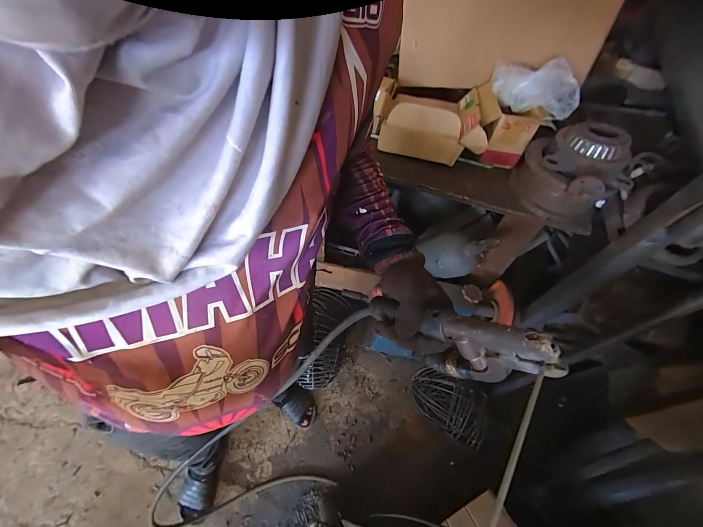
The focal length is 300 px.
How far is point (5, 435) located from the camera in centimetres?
98.4

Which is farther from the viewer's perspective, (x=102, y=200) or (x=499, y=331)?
(x=499, y=331)

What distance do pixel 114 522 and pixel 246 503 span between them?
0.386 metres

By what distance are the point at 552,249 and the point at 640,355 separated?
40.9 centimetres

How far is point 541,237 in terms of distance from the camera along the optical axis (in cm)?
100.9

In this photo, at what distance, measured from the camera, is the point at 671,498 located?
89.4 cm

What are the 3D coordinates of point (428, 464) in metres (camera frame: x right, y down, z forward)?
(0.281, 0.731, 1.079)

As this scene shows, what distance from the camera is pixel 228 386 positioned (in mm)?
267

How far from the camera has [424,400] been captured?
3.760 ft

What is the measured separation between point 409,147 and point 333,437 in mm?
1023

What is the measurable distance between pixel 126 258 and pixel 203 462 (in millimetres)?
978

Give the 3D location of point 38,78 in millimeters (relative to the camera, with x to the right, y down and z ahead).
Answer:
(-115, -68, 109)

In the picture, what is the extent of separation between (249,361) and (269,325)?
0.036 metres

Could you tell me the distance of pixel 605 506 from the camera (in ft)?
3.406

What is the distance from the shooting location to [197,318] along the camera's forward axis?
234 mm

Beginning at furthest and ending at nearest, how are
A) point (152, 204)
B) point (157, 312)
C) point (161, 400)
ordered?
point (161, 400) → point (157, 312) → point (152, 204)

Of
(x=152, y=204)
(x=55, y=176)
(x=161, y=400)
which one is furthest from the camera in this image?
(x=161, y=400)

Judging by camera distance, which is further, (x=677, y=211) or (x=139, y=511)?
(x=139, y=511)

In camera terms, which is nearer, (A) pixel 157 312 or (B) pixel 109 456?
(A) pixel 157 312

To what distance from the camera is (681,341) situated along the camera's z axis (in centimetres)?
83.0

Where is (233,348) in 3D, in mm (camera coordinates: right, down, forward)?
(-102, 73, 255)

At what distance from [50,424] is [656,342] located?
196.5 centimetres

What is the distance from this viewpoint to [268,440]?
41.48 inches
